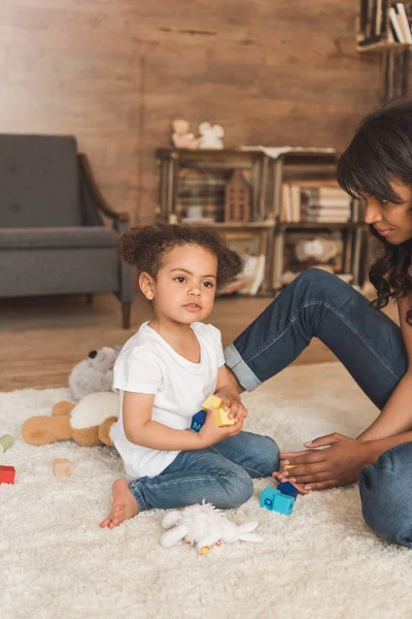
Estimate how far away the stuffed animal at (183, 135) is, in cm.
433.2
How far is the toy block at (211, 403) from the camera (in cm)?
150.1
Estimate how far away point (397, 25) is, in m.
4.457
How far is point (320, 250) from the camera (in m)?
4.629
